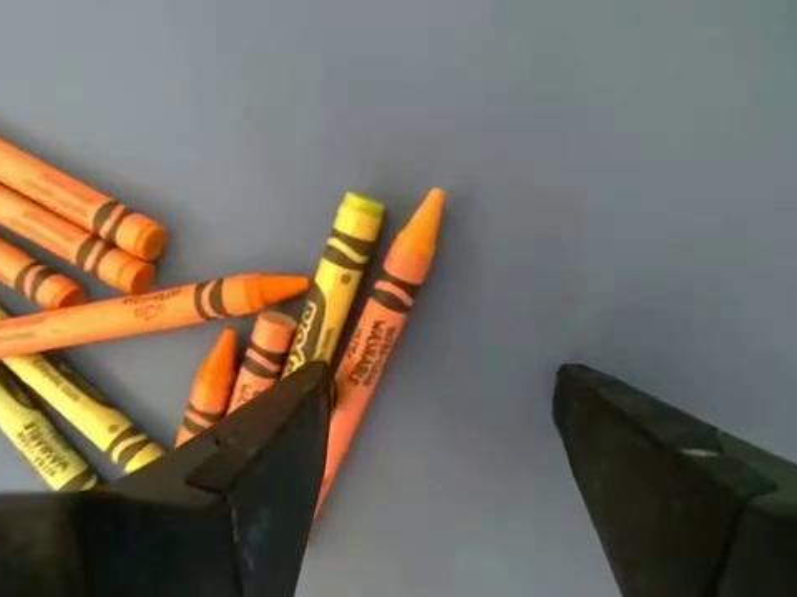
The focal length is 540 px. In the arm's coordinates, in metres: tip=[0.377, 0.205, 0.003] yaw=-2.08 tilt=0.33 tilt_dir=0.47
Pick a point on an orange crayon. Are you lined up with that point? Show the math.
Orange crayon: at (387, 315)
Going straight down, the gripper lands at: (452, 386)
Error right in the picture ≈ -0.011 m
Error up in the picture ≈ 0.016 m
Picture right, in the arm's axes = (cos(yaw), sin(yaw)) = (cos(-2.08), sin(-2.08)) = (-0.487, -0.873)
Picture up, in the arm's axes = (-sin(yaw), cos(yaw)) = (0.873, -0.487)
Move = error right · picture right + error up · picture up = -0.011 · (-0.487, -0.873) + 0.016 · (0.873, -0.487) = (0.019, 0.002) m
Target = tip + move = (0.377, 0.205) + (0.019, 0.002) = (0.396, 0.207) m
Length of the move = √(0.019² + 0.002²) = 0.019 m
Lined up (within 0.02 m)? 0.019 < 0.02, so yes
